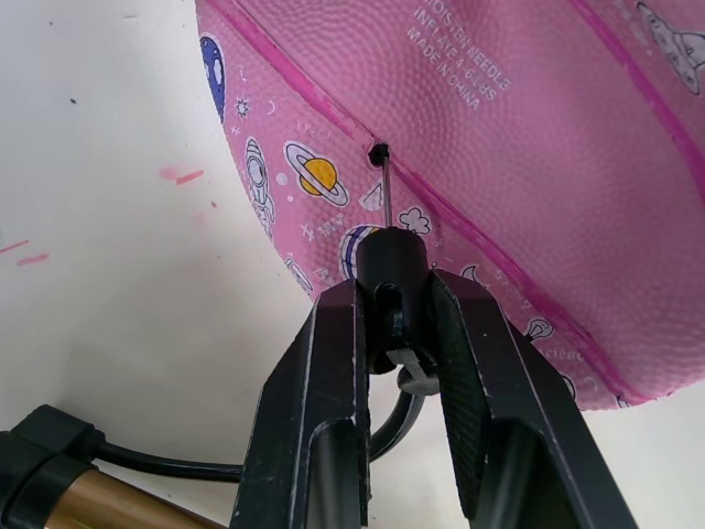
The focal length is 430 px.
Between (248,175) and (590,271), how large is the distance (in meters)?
0.092

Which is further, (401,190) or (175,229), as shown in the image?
(175,229)

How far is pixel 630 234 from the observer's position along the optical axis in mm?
95

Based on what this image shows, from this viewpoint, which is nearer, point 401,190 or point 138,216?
point 401,190

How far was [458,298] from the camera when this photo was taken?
0.260 ft

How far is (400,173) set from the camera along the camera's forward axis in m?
0.108

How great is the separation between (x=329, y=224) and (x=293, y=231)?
0.038ft

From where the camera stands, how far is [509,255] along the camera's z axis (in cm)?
10.8

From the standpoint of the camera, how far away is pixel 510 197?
0.107 m

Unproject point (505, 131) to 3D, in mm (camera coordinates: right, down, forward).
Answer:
(38, -32, 106)

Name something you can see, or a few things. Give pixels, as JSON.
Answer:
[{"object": "thin silvery needle", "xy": [384, 185]}]

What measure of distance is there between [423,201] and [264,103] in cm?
4.9

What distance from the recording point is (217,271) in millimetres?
211

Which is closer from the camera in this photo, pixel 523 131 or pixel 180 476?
pixel 523 131

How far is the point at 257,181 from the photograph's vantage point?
122 millimetres

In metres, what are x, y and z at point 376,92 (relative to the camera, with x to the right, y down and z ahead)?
(0.006, -0.042, 0.106)

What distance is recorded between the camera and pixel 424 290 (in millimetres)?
91
